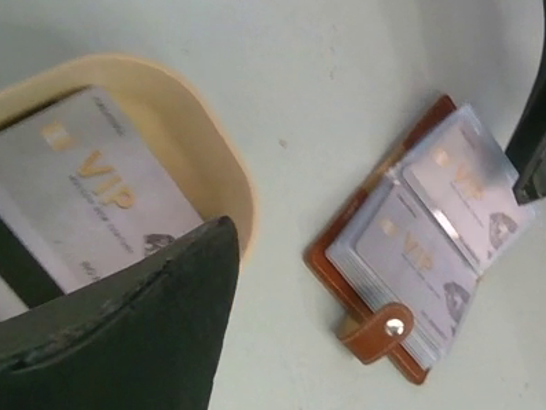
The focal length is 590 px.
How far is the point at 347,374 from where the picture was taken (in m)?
0.318

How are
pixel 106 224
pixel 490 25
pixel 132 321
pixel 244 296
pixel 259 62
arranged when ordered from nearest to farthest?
1. pixel 132 321
2. pixel 106 224
3. pixel 244 296
4. pixel 259 62
5. pixel 490 25

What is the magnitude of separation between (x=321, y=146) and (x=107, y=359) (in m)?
0.254

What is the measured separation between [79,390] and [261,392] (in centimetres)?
22.1

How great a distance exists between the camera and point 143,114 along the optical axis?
0.894ft

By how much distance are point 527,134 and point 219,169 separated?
198 mm

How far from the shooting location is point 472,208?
0.365 m

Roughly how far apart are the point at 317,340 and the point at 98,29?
0.601 ft

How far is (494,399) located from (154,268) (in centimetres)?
32.3

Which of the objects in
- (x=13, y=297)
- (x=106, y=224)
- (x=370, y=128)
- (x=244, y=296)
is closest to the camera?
(x=13, y=297)

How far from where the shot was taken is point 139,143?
270 mm

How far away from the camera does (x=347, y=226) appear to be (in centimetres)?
32.6

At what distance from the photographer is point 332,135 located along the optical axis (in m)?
0.340

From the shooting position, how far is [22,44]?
0.881 feet

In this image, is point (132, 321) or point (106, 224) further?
point (106, 224)

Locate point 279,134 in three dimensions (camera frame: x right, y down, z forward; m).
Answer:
(0.005, -0.038, 0.322)

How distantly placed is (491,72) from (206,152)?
0.261 metres

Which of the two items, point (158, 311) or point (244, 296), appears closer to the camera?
point (158, 311)

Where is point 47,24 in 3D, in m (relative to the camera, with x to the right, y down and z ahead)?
(-0.095, -0.079, 0.275)

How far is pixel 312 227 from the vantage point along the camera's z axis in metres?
0.323

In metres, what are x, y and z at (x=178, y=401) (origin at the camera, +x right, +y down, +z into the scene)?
(-0.016, 0.036, 0.117)

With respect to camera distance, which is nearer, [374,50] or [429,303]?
[429,303]

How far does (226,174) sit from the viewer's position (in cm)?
26.7
